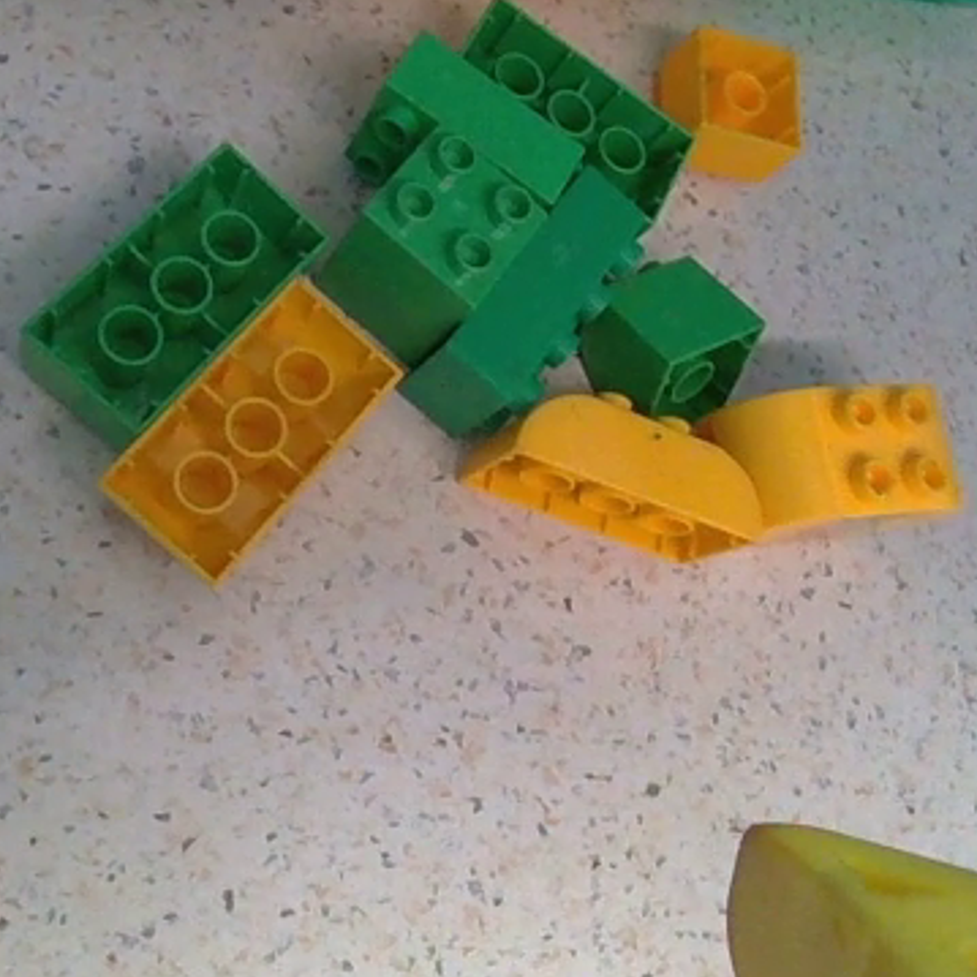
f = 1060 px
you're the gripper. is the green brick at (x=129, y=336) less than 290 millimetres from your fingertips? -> Yep.
